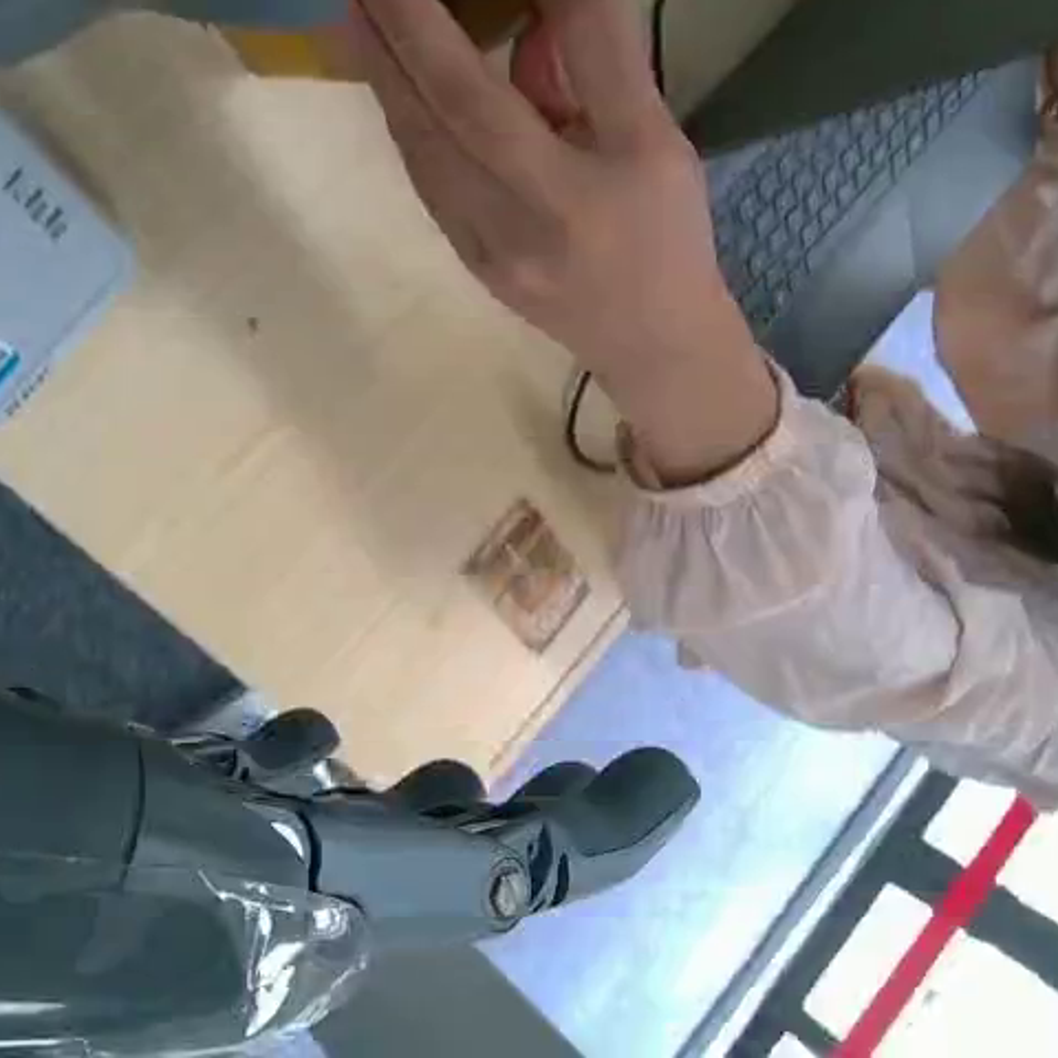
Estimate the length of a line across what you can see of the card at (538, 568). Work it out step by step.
Physical size ≈ 5.5 cm
Opposite edges: (493, 607), (566, 546)
Size in the image = √((566 - 493)² + (607 - 546)²) = 95 px
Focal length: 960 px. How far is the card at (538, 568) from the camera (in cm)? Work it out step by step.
Depth = focal length × physical size / size in the image = 960 × 5.5 / 95 = 55.6 cm
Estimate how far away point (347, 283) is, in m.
0.392
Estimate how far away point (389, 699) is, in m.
0.491
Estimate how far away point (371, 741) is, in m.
0.492
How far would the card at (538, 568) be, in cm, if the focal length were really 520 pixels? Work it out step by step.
Depth = focal length × physical size / size in the image = 520 × 5.5 / 95 = 30.1 cm
